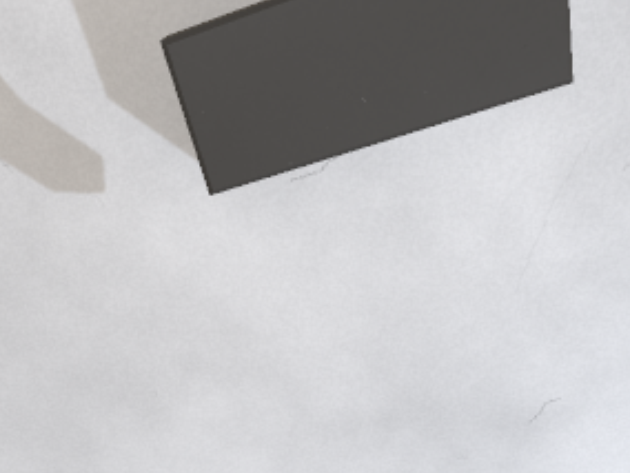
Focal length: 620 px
(1) The block at (380, 49) — depth?
Solution: 0.104 m
(2) The surface at (143, 367) — depth?
Solution: 0.137 m
(3) The surface at (136, 196) — depth?
Solution: 0.124 m
(4) The surface at (606, 147) — depth?
Solution: 0.135 m
